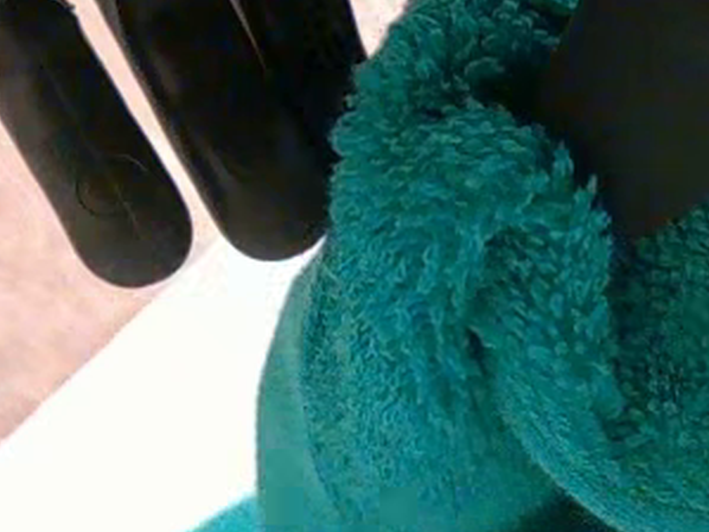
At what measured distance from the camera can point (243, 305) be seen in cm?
58.4

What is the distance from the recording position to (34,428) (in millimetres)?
646

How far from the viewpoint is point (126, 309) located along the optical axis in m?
0.721

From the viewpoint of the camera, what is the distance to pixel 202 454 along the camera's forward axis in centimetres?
43.1

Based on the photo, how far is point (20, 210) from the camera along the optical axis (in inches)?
26.78

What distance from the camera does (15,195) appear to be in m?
0.679

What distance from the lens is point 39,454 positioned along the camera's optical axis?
0.589 m

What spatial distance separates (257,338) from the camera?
51.2 centimetres

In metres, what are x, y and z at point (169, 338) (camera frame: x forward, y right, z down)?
(0.621, -0.122, 0.048)

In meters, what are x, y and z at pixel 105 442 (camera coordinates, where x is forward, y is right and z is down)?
(0.525, -0.139, 0.099)

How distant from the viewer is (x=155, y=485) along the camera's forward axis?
43.5cm

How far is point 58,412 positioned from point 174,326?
0.099 m

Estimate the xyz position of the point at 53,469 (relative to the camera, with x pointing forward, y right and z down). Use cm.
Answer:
(54.9, -17.6, 11.9)
